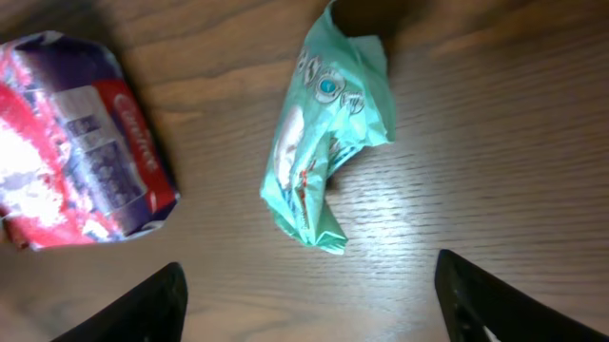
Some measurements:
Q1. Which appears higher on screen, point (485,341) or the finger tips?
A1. the finger tips

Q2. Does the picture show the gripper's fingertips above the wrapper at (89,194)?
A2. no

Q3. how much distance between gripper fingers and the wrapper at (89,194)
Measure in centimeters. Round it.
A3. about 15 cm

